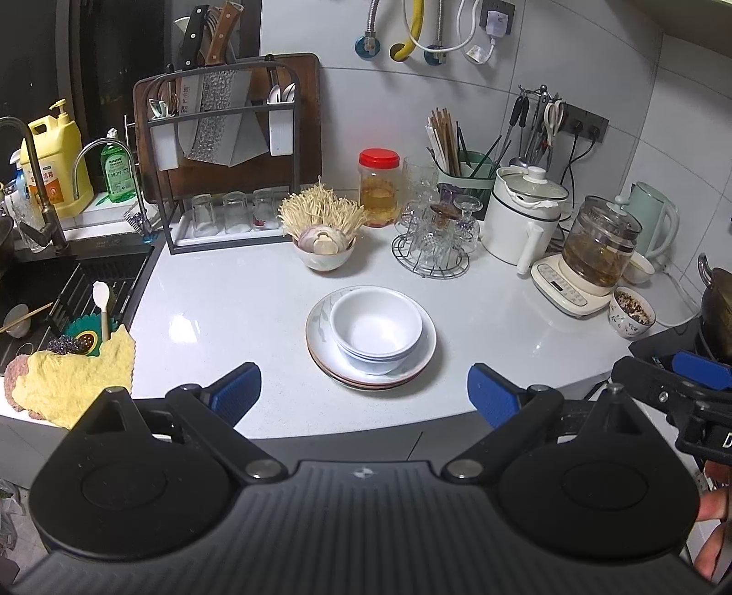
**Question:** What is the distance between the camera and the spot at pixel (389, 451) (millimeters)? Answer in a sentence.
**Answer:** The z-distance from the camera to the spot at pixel (389, 451) is 459 millimeters.

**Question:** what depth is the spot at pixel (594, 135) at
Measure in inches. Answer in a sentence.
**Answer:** The distance from the camera to the spot at pixel (594, 135) is 32.5 inches.

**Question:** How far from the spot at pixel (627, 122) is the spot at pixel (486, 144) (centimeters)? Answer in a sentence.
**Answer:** The vector from the spot at pixel (486, 144) to the spot at pixel (627, 122) has a length of 59.5 centimeters.

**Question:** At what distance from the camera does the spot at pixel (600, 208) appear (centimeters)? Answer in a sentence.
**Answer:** The spot at pixel (600, 208) is at a depth of 56.1 centimeters.

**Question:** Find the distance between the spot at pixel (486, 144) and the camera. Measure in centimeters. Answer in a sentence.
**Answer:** The z-distance from the camera to the spot at pixel (486, 144) is 81.6 centimeters.

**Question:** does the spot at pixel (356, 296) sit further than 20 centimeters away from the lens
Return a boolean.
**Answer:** True

